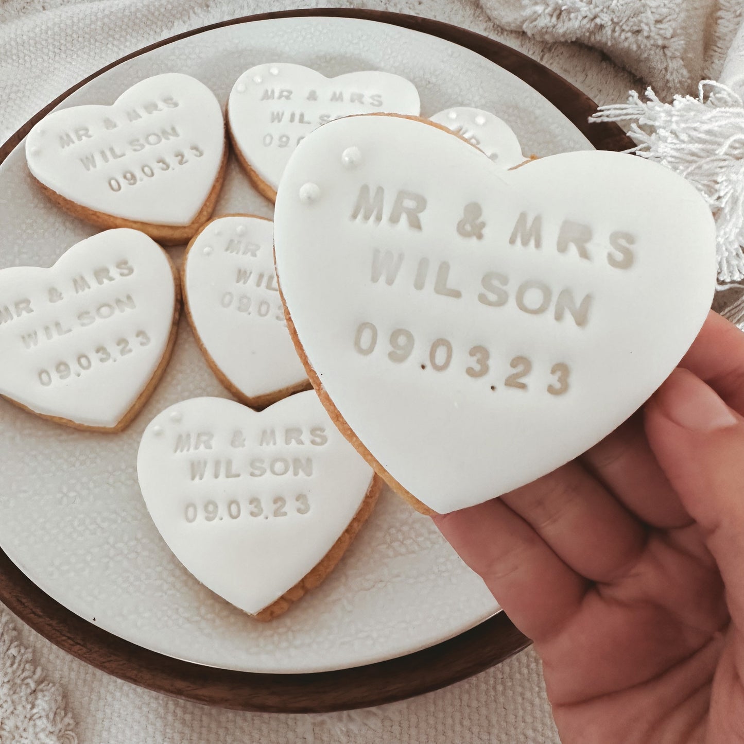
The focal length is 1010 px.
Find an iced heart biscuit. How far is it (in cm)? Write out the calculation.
Position in the image: (483, 300)
Edges: (277, 276), (703, 317)
Apparent size = √((703 - 277)² + (317 - 276)²) = 428 px
Real size ≈ 7.0 cm
Distance = focal length × real size / apparent size = 1010 × 7.0 / 428 = 16.5 cm
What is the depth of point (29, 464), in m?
0.23
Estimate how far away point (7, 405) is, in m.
0.23
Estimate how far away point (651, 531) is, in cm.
19.1
